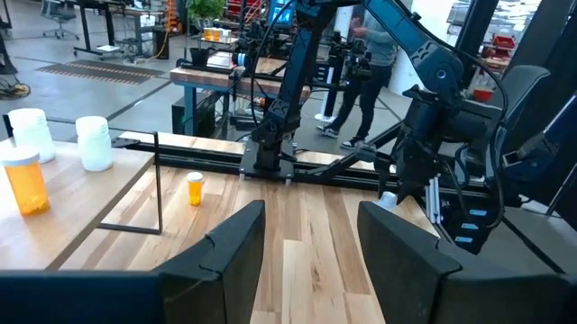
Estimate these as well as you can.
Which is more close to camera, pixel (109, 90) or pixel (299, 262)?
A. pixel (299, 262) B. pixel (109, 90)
A.
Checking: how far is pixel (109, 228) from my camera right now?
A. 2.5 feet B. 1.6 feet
B.
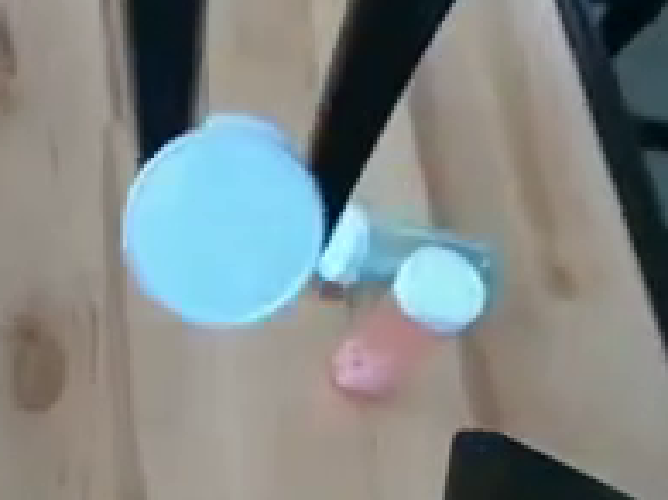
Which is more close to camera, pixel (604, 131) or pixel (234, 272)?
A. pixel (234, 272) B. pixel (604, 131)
A.
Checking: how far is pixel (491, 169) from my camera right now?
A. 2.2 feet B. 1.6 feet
B.
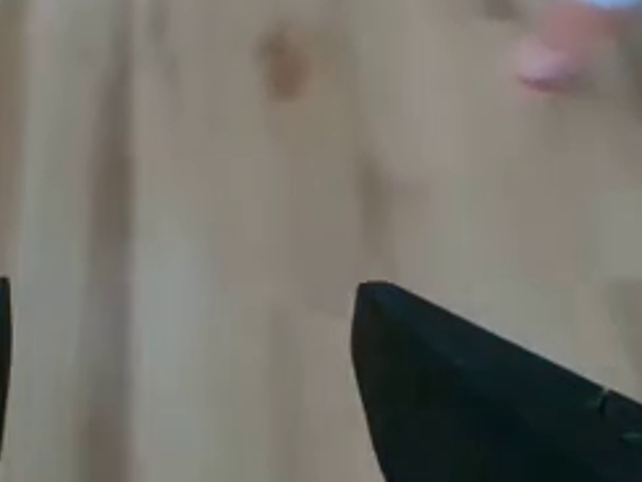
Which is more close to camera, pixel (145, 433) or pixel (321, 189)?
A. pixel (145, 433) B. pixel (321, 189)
A.
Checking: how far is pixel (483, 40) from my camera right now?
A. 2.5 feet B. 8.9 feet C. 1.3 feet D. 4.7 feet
C.
